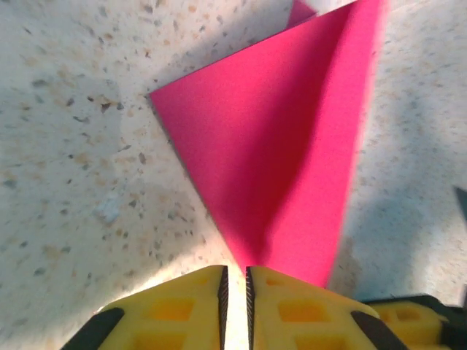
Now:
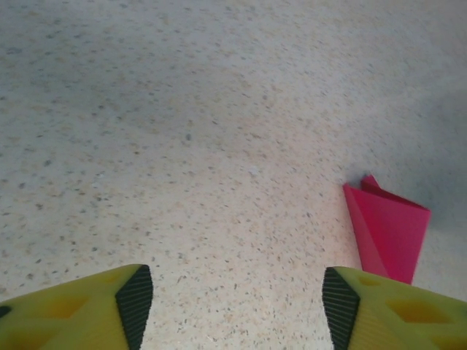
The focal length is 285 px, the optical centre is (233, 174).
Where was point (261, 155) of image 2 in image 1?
[133, 159]
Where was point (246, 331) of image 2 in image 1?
out of view
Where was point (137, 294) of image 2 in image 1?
on the gripper
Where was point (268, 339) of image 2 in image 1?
out of view
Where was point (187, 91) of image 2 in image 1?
out of view
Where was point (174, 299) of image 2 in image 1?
out of view
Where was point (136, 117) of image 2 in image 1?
out of view
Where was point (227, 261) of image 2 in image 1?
out of view
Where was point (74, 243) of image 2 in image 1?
out of view
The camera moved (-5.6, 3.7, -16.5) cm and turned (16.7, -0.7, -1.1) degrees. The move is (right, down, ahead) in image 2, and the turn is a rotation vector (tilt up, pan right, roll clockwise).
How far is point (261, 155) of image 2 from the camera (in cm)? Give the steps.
Match in image 1: (133, 159)
Lens distortion: small
Corrected for the turn = (133, 159) rotated by (-16.7, 0.7, 1.1) degrees = (134, 241)
Disparity in x = 134 - 261 = -127 px
Pixels from centre = 134 - 233 = -99 px
Depth = (focal length × move right - pixels from centre × move ahead) / disparity = (285 × (-5.6) - (-99) × (-16.5)) / (-127) = (-1596 - 1633.5) / (-127) = -3229.5 / (-127) = 25.4 cm
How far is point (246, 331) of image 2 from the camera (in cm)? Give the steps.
Match in image 1: out of view, so can't triangulate
Depth ≈ 23.0 cm
